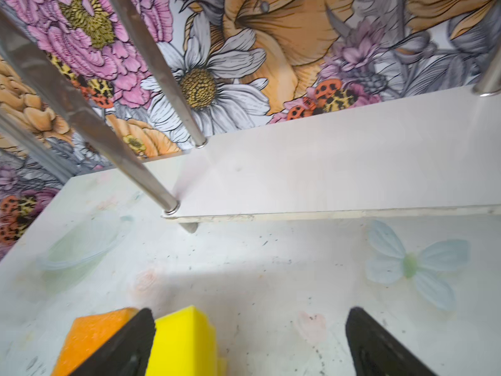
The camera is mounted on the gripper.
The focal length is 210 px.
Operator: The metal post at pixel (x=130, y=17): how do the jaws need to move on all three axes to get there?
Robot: 17.2 centimeters left, 16.5 centimeters up and 30.3 centimeters forward in the gripper frame.
